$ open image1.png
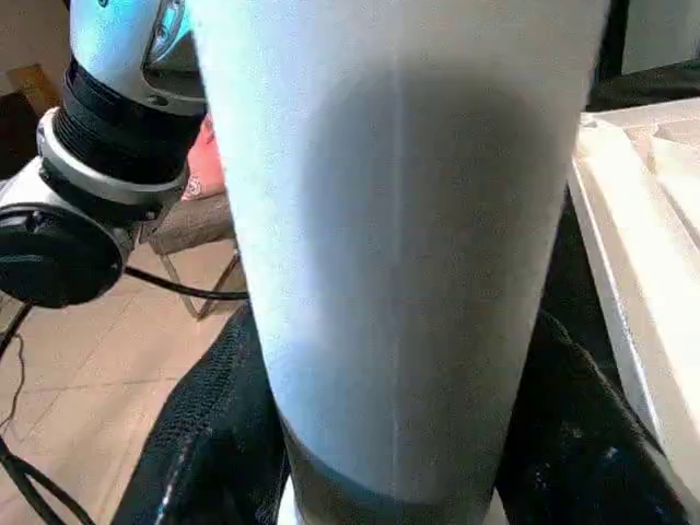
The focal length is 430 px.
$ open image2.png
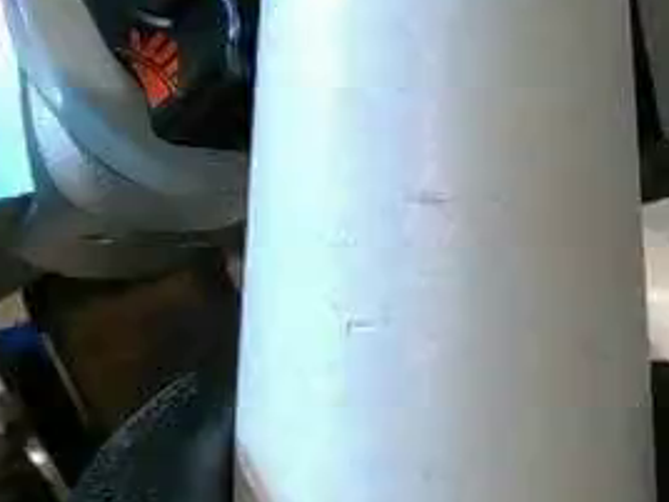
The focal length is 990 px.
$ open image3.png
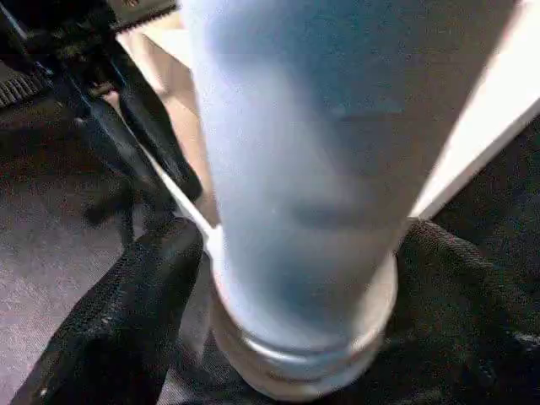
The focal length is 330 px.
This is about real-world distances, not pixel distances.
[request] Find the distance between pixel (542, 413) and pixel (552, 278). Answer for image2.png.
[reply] 0.011 metres
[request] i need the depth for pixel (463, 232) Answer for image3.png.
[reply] 0.179 metres
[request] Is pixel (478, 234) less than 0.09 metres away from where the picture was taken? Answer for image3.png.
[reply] no
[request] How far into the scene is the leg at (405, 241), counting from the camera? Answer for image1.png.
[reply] 0.047 metres
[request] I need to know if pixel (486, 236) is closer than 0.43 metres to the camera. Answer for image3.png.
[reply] yes
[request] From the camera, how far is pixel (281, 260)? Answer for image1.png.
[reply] 0.053 metres
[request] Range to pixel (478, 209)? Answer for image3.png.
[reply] 0.189 metres
